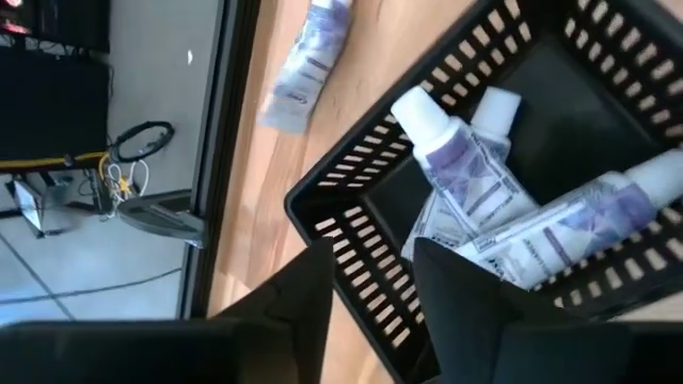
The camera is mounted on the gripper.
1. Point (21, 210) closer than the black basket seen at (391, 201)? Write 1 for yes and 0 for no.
0
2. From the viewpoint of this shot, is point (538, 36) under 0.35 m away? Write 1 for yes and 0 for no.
1
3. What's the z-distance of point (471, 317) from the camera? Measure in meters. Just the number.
0.068
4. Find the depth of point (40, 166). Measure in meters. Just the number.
1.829
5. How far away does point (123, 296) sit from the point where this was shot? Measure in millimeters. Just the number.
2127
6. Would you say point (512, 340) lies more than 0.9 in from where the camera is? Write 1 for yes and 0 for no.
1
